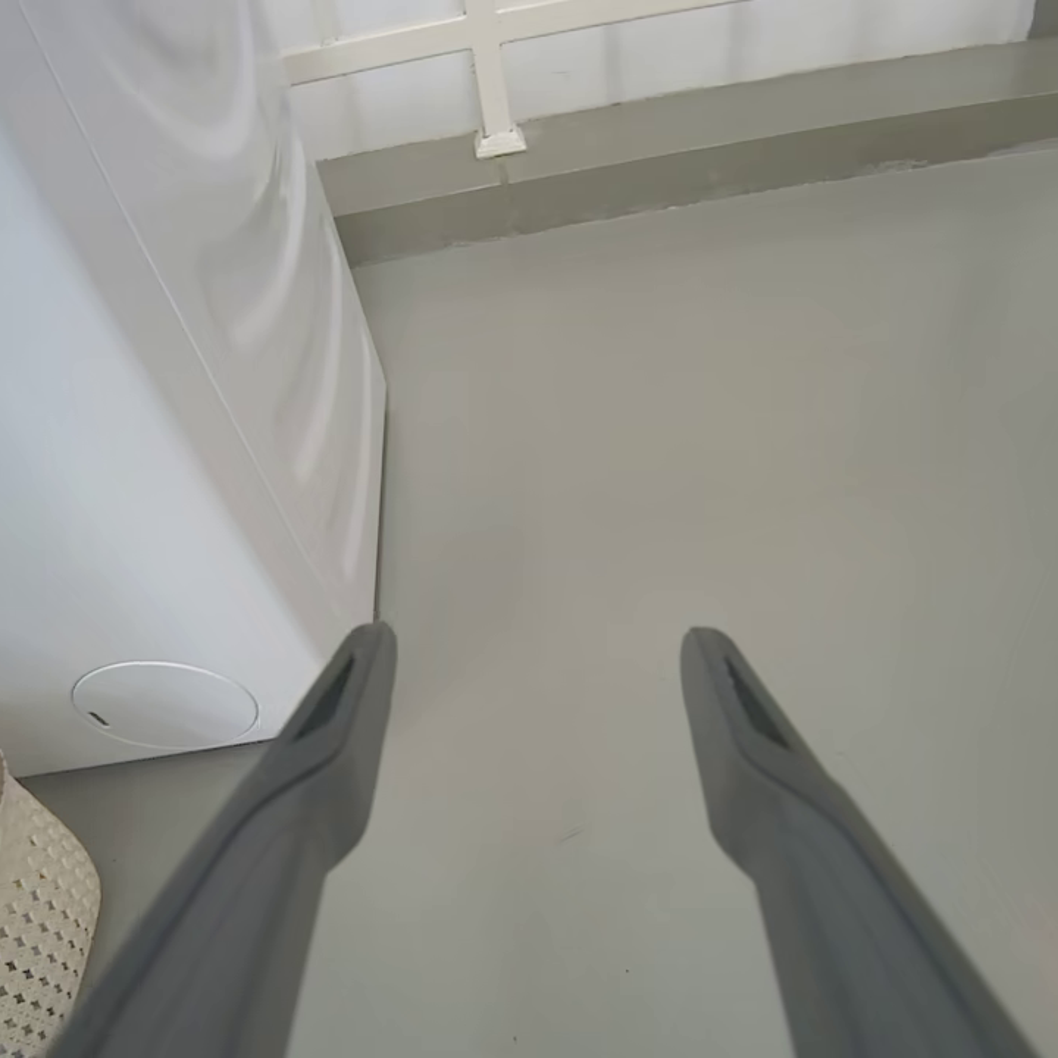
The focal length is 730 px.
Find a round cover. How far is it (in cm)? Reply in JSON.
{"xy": [162, 703], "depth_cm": 42.3}
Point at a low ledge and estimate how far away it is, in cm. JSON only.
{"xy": [897, 112], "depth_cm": 84.3}
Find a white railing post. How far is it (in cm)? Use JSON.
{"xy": [490, 90], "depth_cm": 87.9}
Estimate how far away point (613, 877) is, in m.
0.396
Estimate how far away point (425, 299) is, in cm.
84.8
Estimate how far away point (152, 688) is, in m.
0.410
